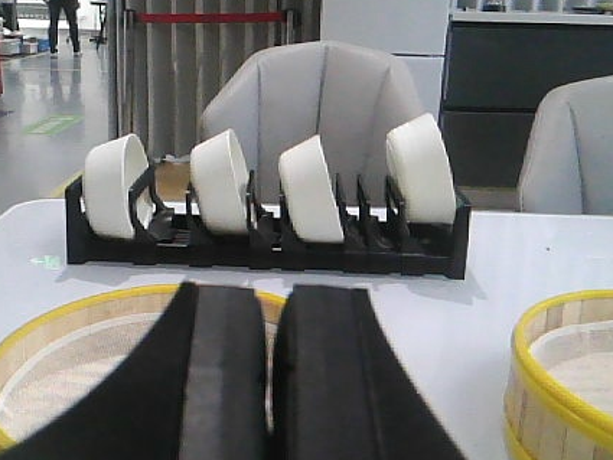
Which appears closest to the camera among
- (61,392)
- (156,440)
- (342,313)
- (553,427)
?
(156,440)

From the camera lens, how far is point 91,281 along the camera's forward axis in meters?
0.666

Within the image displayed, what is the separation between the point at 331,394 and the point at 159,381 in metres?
0.021

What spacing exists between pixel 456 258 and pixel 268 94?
0.912m

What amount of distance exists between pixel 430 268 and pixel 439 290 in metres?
0.033

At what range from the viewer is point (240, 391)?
89 millimetres

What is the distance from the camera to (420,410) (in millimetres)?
88

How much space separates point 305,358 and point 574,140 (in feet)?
3.487

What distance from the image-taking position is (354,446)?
0.263ft

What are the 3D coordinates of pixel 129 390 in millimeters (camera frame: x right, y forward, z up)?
(-21, 85, -19)

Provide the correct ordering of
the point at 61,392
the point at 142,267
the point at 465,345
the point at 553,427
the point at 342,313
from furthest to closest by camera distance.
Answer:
1. the point at 142,267
2. the point at 465,345
3. the point at 61,392
4. the point at 553,427
5. the point at 342,313

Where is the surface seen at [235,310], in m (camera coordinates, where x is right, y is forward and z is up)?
(-0.011, 0.107, -0.012)

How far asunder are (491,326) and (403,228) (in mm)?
158

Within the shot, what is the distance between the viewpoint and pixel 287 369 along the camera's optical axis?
9.5 centimetres

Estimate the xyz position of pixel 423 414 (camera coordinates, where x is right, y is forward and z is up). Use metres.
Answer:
(0.014, 0.087, -0.022)

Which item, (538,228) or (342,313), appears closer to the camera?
(342,313)

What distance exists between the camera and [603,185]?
107.7 cm

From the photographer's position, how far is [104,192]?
686 millimetres

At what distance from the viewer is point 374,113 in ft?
4.895

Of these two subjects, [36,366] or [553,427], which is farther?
[36,366]

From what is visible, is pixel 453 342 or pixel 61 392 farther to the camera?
pixel 453 342

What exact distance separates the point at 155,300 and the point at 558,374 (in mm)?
281

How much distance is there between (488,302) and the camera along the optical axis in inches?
26.45
